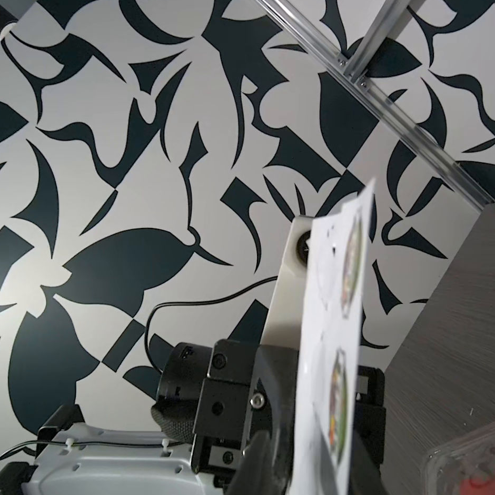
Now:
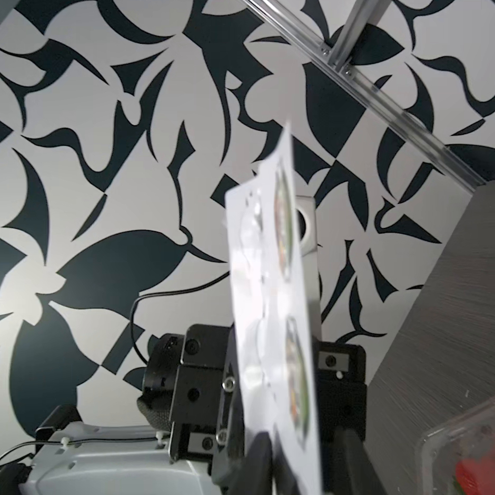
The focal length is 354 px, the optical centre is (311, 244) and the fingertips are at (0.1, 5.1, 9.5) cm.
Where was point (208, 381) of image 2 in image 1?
[233, 396]
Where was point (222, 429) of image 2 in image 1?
[248, 445]
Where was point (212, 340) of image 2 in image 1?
[239, 356]
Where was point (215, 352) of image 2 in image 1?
[241, 368]
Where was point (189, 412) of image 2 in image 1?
[212, 425]
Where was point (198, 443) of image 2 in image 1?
[218, 456]
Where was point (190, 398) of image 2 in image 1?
[214, 412]
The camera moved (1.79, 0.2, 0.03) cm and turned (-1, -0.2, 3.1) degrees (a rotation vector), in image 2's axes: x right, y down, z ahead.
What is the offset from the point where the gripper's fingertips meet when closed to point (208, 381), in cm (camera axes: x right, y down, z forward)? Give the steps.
Match in image 1: (233, 396)
Lens distortion: small
Corrected for the turn = (233, 396) rotated by (1, 0.2, -3.1) degrees = (243, 393)
Disparity in x = 243 - 208 = 35 px
Pixels from centre = 243 - 311 = -68 px
Depth = (focal length * move right - pixels from centre * move ahead) / disparity = (354 * 1.79 - (-68) * 0.03) / 35 = (633.66 - (-2.04)) / 35 = 635.7 / 35 = 18.2 cm
Right of the camera ≈ -5.2 cm
Down from the camera ≈ 6.6 cm
From the fingertips = (right, down, depth) - fingertips = (-5.2, 6.6, 18.2) - (0.1, 5.1, 9.5) = (-5.3, 1.5, 8.7) cm
Between the fingers? no
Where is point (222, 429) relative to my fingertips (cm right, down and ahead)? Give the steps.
Match in image 1: (248, 445)
Lens distortion: small
Corrected for the turn = (248, 445) rotated by (1, 0.2, -3.1) degrees = (261, 440)
Disparity in x = 261 - 222 = 39 px
Pixels from centre = 261 - 311 = -50 px
Depth = (focal length * move right - pixels from centre * move ahead) / disparity = (354 * 1.79 - (-50) * 0.03) / 39 = (633.66 - (-1.5)) / 39 = 635.16 / 39 = 16.3 cm
Right of the camera ≈ -4.1 cm
Down from the camera ≈ 8.0 cm
From the fingertips = (right, down, depth) - fingertips = (-4.1, 8.0, 16.3) - (0.1, 5.1, 9.5) = (-4.2, 2.9, 6.8) cm
Between the fingers? no
